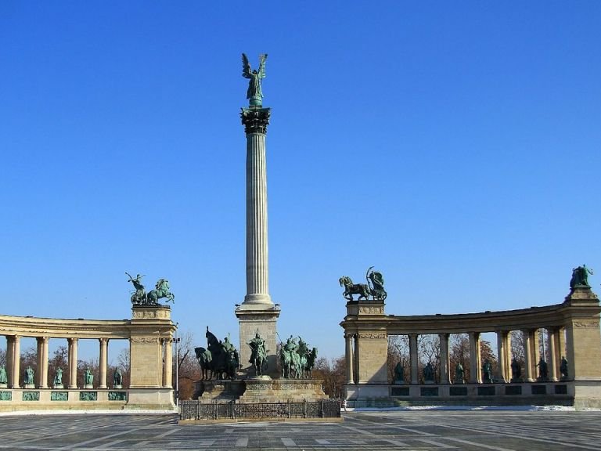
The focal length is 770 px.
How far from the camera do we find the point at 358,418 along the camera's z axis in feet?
169

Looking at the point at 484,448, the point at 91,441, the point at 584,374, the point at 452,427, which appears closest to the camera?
the point at 484,448

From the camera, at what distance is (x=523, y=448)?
26.7m

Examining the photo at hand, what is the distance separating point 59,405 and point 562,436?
56.7m

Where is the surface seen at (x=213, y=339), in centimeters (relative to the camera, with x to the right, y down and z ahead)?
(-624, 813, 5488)

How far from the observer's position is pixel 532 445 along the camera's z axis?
2818cm

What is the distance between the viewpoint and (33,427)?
143 feet

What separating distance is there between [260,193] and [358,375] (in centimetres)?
2997

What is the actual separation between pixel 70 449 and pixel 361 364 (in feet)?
177

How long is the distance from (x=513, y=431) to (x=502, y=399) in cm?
4243

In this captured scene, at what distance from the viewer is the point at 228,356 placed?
2095 inches

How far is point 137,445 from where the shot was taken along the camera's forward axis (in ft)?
94.4

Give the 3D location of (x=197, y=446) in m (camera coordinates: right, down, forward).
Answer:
(-3.74, 8.04, 27.89)

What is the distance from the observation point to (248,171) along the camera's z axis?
58.0 m

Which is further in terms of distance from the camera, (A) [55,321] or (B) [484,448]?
(A) [55,321]

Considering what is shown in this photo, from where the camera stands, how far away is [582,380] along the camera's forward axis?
71.2 metres

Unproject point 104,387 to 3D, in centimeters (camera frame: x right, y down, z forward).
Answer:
(-2022, 1676, 7871)

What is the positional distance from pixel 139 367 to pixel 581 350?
42909 millimetres

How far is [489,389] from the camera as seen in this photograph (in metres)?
77.7

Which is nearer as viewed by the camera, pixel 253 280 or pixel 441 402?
pixel 253 280

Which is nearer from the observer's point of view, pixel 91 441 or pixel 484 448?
pixel 484 448

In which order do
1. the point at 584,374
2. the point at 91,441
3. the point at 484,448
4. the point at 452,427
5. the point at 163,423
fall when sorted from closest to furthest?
the point at 484,448
the point at 91,441
the point at 452,427
the point at 163,423
the point at 584,374

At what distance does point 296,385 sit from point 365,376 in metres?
30.1
